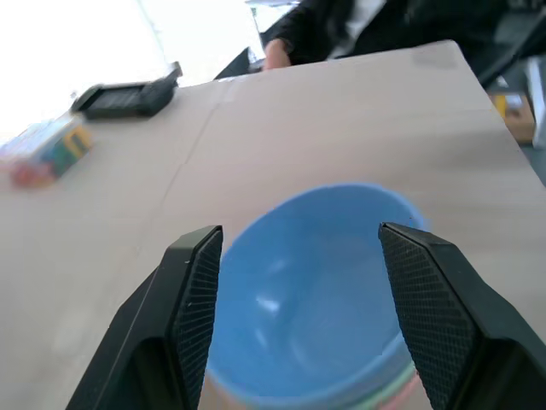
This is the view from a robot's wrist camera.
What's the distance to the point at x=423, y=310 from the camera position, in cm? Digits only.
7.5

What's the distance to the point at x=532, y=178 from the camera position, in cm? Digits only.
28.6

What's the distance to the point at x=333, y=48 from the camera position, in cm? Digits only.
91.3

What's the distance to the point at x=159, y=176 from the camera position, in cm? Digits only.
44.7

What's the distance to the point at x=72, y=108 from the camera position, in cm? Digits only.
67.2

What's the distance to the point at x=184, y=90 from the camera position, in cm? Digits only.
66.8

